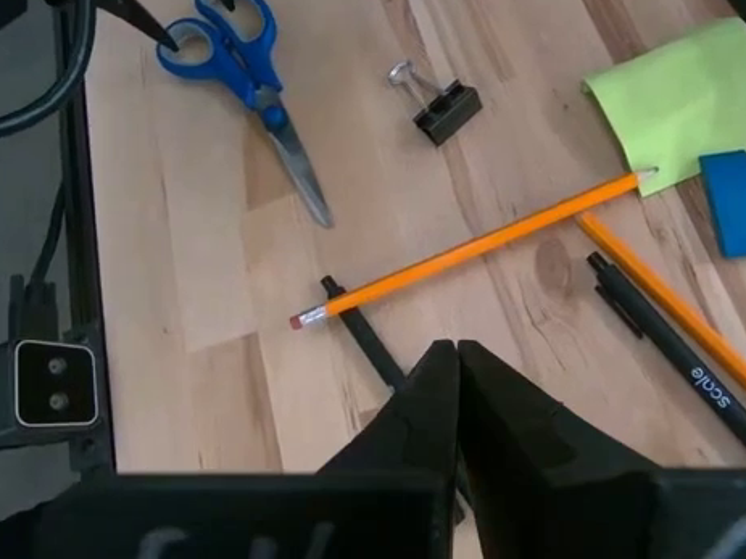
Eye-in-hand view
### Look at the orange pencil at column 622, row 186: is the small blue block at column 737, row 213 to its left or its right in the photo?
Right

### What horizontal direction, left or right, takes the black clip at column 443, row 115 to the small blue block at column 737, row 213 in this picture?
Right

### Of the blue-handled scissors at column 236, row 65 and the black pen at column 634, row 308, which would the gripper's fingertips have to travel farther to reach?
The blue-handled scissors

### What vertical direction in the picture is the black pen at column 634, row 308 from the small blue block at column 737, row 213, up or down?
Down

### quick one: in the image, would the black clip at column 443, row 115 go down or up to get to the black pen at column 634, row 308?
Down

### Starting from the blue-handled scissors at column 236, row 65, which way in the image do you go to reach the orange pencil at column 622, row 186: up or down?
Down

